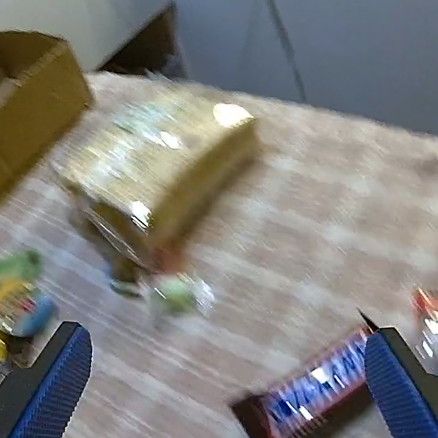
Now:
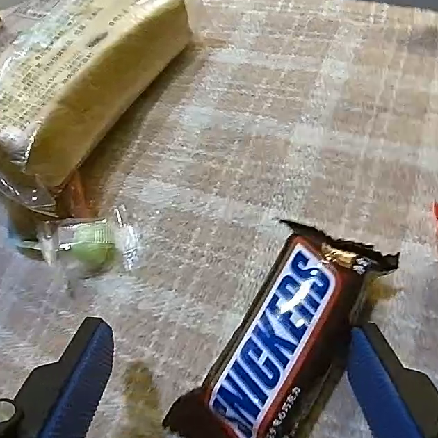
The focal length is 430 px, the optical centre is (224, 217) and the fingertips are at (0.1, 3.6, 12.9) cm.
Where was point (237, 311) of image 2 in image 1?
[279, 350]
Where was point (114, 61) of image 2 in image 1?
[205, 162]
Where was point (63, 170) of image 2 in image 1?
[163, 238]
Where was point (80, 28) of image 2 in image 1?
[180, 130]
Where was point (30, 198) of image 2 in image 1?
[137, 255]
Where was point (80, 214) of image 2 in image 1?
[171, 270]
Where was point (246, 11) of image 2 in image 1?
[299, 127]
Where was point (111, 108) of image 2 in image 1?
[199, 194]
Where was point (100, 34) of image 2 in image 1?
[195, 139]
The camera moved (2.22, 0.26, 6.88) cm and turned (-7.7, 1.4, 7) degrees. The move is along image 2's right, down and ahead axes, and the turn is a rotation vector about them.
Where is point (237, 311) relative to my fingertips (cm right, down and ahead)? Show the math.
Same point in image 1: (279, 350)
Lens distortion: too large to triangulate
Depth ≈ 13.5 cm
Right of the camera = (x − centre x) × depth ÷ focal length = (237 − 224) × 13.5 ÷ 430 = 0.4 cm
Down from the camera = (y − centre y) × depth ÷ focal length = (311 − 217) × 13.5 ÷ 430 = 3.0 cm
Offset = (right, down, depth) − fingertips = (0.4, 3.0, 13.5) − (0.1, 3.6, 12.9) = (0.3, -0.6, 0.6) cm
Would the fingertips close on that exact spot? maybe
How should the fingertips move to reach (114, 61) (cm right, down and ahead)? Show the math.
Same point in image 1: (205, 162)
Lens distortion: too large to triangulate
Depth ≈ 15.9 cm
Right of the camera ≈ -4.4 cm
Down from the camera ≈ -6.2 cm
Offset = (right, down, depth) − fingertips = (-4.4, -6.2, 15.9) − (0.1, 3.6, 12.9) = (-4.5, -9.8, 3.0) cm
Would the fingertips close on that exact spot? no
